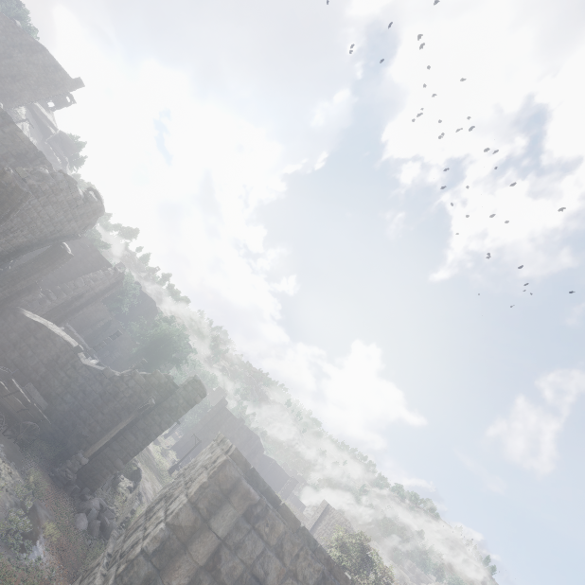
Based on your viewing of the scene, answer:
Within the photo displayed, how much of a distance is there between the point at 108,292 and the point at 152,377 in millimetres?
12081

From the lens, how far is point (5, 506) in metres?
9.39

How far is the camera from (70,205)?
1192 centimetres

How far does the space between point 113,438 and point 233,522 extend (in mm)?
11737

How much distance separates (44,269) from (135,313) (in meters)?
43.8

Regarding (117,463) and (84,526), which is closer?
(84,526)

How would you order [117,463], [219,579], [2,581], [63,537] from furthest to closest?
[117,463], [63,537], [2,581], [219,579]

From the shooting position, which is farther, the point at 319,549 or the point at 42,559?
the point at 42,559

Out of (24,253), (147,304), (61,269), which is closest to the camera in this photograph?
(24,253)

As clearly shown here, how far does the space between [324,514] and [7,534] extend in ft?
153

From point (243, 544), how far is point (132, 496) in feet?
51.6

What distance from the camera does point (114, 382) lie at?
16.3m

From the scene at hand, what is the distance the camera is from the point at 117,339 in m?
42.0

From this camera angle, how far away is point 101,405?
1593 cm

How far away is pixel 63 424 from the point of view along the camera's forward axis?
49.7 feet

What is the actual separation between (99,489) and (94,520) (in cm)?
464

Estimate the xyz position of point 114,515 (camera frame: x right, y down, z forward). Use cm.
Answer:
(-841, 1049, 1447)

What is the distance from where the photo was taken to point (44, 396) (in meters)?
15.0

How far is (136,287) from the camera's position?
50930 mm

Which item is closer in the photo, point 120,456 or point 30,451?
point 30,451

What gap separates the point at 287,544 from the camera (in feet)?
26.1

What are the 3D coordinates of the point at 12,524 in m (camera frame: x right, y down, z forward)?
(-8.23, 6.83, 9.07)

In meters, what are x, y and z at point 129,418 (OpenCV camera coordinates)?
(-7.90, 6.10, 14.79)
